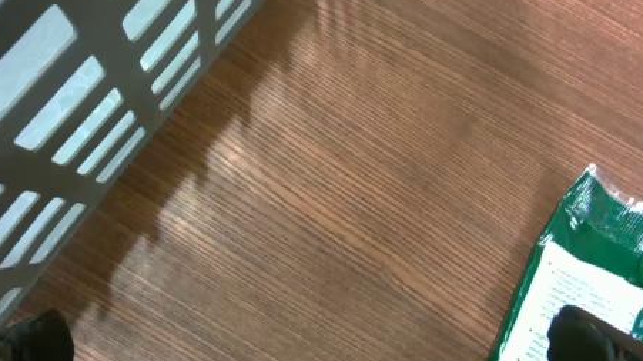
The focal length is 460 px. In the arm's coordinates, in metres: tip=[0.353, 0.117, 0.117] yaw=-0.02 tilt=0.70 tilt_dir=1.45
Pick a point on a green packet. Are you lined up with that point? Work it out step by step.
Green packet: pixel (618, 263)
Where the gripper would land, going straight down: (290, 307)
Gap right in the picture ≈ 0.164 m
Gap up in the picture ≈ 0.022 m
Picture right, in the arm's axes = (cos(yaw), sin(yaw)) = (cos(-0.02), sin(-0.02)) = (1.000, -0.020)
Picture up, in the arm's axes = (-sin(yaw), cos(yaw)) = (0.020, 1.000)
Move = gap right × picture right + gap up × picture up = 0.164 × (1.000, -0.020) + 0.022 × (0.020, 1.000) = (0.164, 0.019) m
New position = tip + move = (0.353, 0.117) + (0.164, 0.019) = (0.517, 0.136) m
Length of the move = √(0.164² + 0.019²) = 0.165 m
Lined up (within 0.02 m)? 0.165 ≥ 0.02, so no
